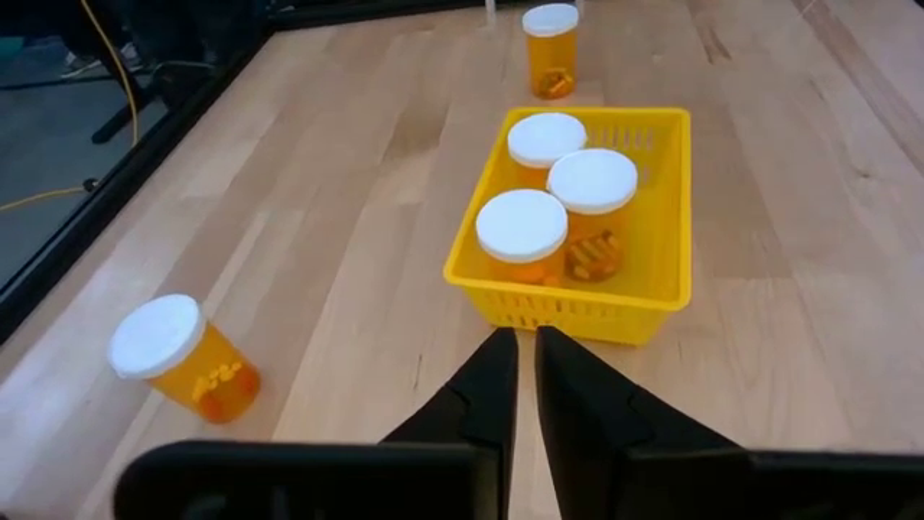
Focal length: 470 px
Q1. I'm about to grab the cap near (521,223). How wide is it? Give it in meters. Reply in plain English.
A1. The width across the cap near (521,223) works out to 0.043 m.

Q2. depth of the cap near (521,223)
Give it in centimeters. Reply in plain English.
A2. From where the picture was taken, the cap near (521,223) is about 22.8 cm away.

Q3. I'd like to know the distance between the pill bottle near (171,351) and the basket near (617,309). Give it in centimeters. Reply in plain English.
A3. Between the pill bottle near (171,351) and the basket near (617,309), the distance is 20.4 cm.

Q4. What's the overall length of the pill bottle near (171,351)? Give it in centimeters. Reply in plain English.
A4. The longest side of the pill bottle near (171,351) is approximately 7.5 cm.

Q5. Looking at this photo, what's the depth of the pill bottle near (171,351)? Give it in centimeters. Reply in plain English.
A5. From the lens, the pill bottle near (171,351) is about 21.3 cm away.

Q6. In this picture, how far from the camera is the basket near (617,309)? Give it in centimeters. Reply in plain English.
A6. From the lens, the basket near (617,309) is about 21.1 cm away.

